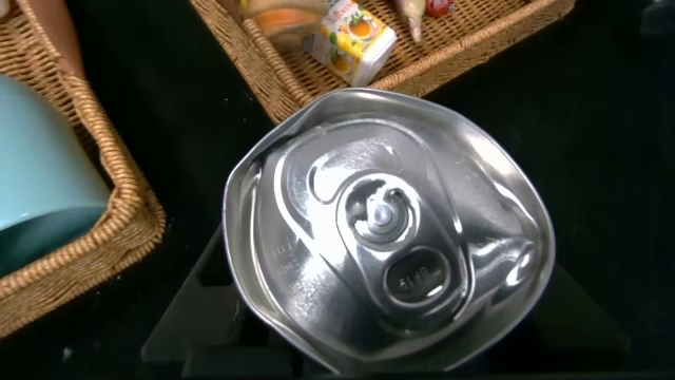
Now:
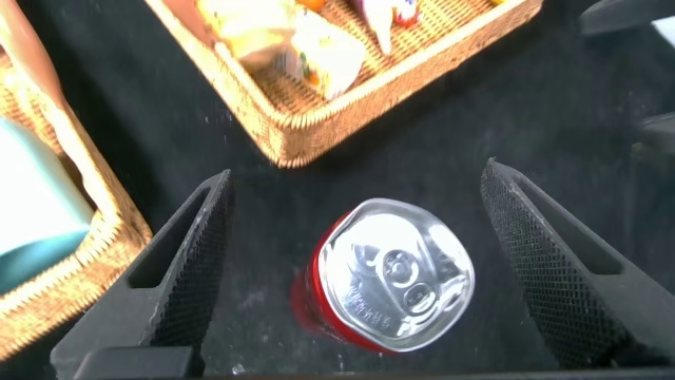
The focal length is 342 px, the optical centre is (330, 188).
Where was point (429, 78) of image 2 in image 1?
[457, 72]
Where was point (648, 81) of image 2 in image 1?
out of view
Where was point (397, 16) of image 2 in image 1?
[429, 4]
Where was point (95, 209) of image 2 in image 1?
[112, 187]
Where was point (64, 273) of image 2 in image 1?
[78, 252]
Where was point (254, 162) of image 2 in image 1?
hidden
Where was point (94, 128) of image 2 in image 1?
[109, 101]
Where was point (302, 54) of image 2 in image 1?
[331, 36]
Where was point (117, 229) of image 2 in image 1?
[135, 209]
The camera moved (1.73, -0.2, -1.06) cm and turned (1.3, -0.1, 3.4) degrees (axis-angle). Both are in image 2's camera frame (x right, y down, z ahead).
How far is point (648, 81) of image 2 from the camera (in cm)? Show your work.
In image 1: out of view, so can't triangulate
Depth ≈ 40.7 cm
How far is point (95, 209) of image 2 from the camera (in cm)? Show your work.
In image 1: (112, 187)
Lens distortion: small
With the camera's turn undone = (112, 187) rotated by (-1.3, 0.1, -3.4) degrees = (113, 208)
Parallax in x = 113 - 95 = 18 px
Pixels from centre = 113 - 330 = -217 px
Depth = (focal length × move right - pixels from centre × move ahead) / parallax = (342 × 1.73 - (-217) × (-1.06)) / 18 = (591.66 - 230.02) / 18 = 361.64 / 18 = 20.1 cm
